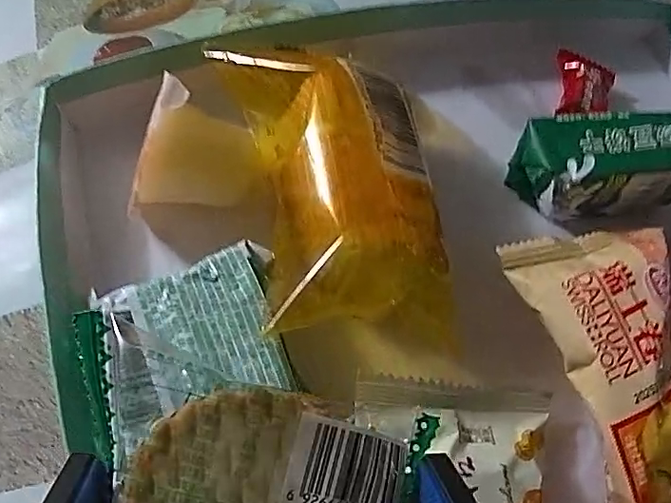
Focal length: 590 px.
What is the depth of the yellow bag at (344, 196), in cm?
17.4
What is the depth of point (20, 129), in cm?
21.8
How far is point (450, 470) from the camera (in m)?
0.11
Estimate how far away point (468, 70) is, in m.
0.21
